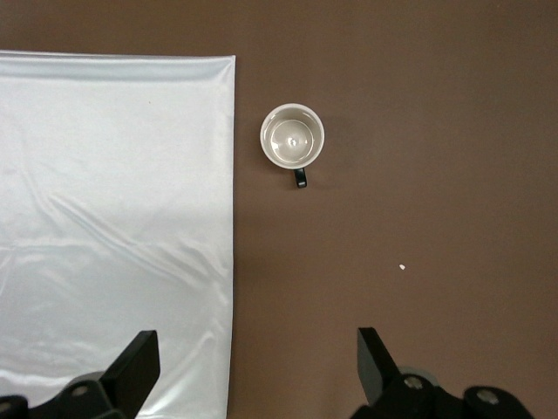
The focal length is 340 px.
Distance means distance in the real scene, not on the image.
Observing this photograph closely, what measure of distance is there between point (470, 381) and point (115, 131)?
2.585ft

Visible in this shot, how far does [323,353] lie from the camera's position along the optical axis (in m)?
0.624

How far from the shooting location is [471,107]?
0.564m

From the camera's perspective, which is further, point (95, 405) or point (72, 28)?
point (72, 28)

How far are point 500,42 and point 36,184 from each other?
0.845 meters

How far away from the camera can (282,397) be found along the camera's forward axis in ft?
2.091

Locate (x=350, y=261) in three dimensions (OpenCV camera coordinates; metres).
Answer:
(0.123, 0.090, 0.602)

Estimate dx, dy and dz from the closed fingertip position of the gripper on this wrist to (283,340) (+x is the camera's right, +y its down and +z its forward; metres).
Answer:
(0.016, 0.180, 0.461)

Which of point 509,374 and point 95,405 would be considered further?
point 509,374

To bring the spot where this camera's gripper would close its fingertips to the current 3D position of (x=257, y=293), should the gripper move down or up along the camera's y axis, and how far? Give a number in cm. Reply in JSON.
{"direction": "down", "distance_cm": 9.2}

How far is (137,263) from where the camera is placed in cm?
62.0

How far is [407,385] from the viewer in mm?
103

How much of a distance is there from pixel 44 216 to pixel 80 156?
133 millimetres

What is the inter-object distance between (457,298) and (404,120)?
33.0 cm

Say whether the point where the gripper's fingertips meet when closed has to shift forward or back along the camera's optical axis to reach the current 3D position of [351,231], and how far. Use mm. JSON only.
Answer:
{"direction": "forward", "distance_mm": 433}

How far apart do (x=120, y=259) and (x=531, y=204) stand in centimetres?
73.7

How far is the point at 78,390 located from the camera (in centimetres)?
10.2

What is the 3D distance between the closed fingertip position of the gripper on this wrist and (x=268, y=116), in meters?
0.445

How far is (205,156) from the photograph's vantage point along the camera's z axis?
59.4 centimetres

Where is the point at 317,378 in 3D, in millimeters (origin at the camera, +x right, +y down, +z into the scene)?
(69, 314, 630)

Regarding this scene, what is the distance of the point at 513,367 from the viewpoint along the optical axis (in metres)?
0.610

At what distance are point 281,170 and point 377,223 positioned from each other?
19.2 centimetres

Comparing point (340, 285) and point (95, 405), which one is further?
point (340, 285)

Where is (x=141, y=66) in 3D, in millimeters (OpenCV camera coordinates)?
(-242, -249, 580)

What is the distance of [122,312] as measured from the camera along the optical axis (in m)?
0.631
